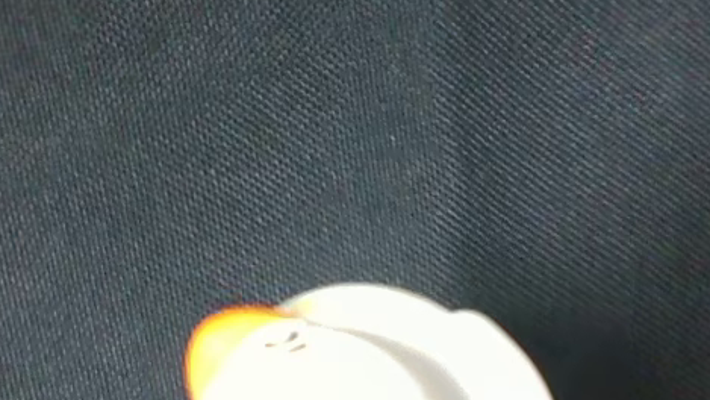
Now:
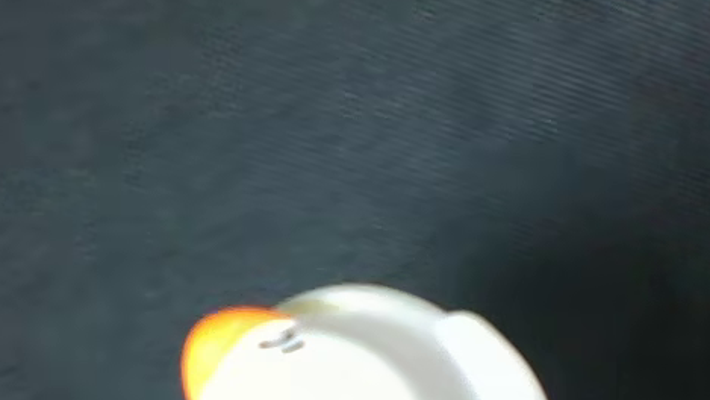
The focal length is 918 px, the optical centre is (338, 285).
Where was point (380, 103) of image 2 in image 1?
out of view
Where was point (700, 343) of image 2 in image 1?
out of view
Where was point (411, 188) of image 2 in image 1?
out of view
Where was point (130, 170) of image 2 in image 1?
[701, 317]
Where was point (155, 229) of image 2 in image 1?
[703, 379]
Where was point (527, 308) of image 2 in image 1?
out of view
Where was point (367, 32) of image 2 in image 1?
out of view
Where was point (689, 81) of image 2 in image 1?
out of view
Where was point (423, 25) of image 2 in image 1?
out of view
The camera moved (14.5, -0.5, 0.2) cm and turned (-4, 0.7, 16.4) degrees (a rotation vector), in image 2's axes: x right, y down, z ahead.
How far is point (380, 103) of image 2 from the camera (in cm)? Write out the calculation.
In image 1: out of view, so can't triangulate
Depth by eye: about 25.3 cm
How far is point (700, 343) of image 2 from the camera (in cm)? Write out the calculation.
In image 1: out of view, so can't triangulate
Depth by eye: about 27.8 cm
